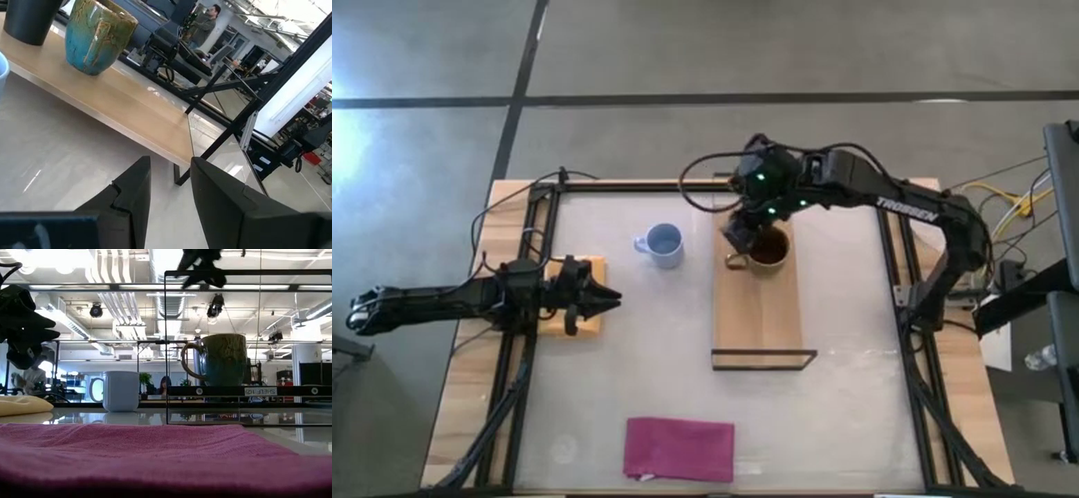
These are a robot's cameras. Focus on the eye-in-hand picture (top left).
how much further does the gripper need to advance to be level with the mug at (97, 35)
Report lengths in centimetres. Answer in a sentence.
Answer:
The along-axis distance from the fingertips to the mug at (97, 35) works out to 26 cm.
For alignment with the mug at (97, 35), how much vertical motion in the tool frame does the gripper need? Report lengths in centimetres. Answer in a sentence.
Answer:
In the gripper's frame, the mug at (97, 35) sits relative to its pointing line, up or down, at 7 cm up.
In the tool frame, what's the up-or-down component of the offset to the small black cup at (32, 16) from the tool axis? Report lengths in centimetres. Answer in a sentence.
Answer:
The vertical component of the small black cup at (32, 16)'s offset from the gripper axis, in the wrist image, is 10 cm up.
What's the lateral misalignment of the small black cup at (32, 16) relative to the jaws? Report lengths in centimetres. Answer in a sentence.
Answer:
I need to move sideways to line up with the small black cup at (32, 16), and the move is 19 cm left.
